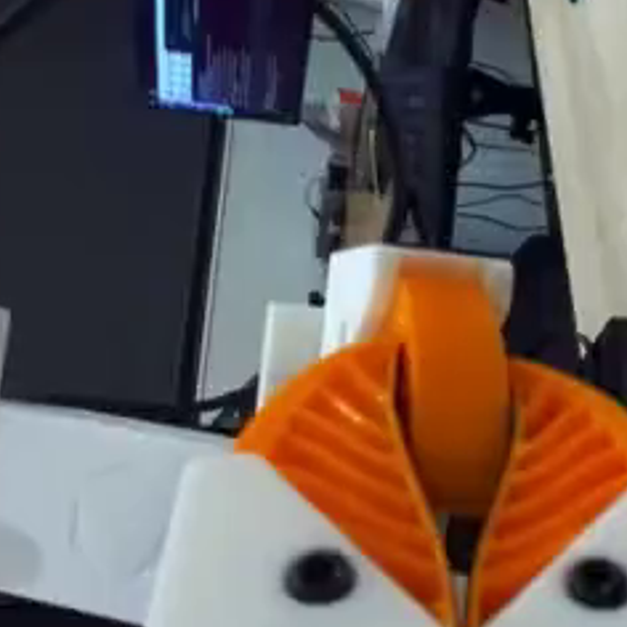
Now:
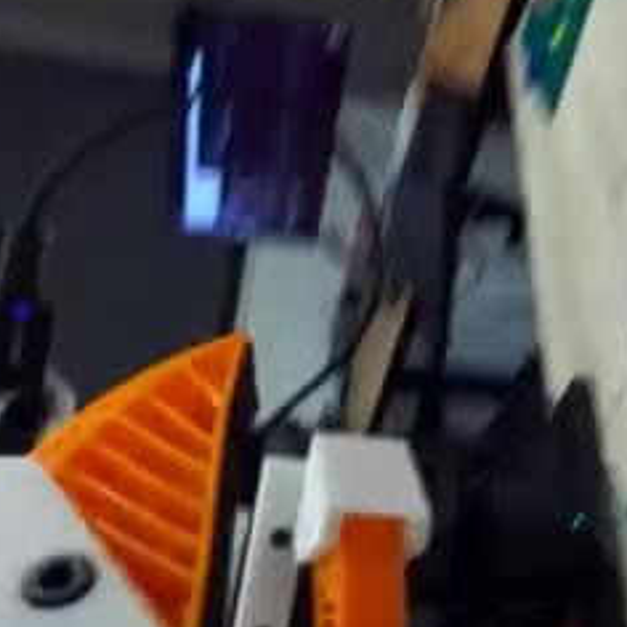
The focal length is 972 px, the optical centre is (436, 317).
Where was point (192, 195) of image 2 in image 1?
[163, 72]
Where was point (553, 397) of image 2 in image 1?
[587, 333]
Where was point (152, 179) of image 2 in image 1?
[116, 41]
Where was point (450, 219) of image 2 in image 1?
[449, 108]
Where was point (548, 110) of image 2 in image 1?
out of view
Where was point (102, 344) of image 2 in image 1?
[75, 231]
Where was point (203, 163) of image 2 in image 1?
[172, 43]
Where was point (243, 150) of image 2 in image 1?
[215, 20]
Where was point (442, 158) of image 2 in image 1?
[438, 35]
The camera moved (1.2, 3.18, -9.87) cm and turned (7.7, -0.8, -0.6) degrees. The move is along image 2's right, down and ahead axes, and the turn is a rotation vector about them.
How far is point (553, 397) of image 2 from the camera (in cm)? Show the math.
Match in image 1: (587, 333)
Lens distortion: small
Without the rotation = (587, 333) rotated by (-7.7, 0.8, 0.6) degrees = (602, 467)
Shift in y = 467 − 397 = 70 px
Pixels from centre = 467 − 317 = 150 px
Depth = (focal length × move down − pixels from centre × move ahead) ÷ shift = (972 × 3.18 − 150 × (-9.87)) ÷ 70 = (3090.96 − (-1480.5)) ÷ 70 = 4571.46 ÷ 70 = 65.3 cm
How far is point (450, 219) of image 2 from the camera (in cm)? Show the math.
Match in image 1: (449, 108)
Lens distortion: small
Without the rotation = (449, 108) rotated by (-7.7, 0.8, 0.6) degrees = (464, 242)
Shift in y = 242 − 219 = 23 px
Pixels from centre = 242 − 317 = -75 px
Depth = (focal length × move down − pixels from centre × move ahead) ÷ shift = (972 × 3.18 − (-75) × (-9.87)) ÷ 23 = (3090.96 − 740.25) ÷ 23 = 2350.71 ÷ 23 = 102.2 cm
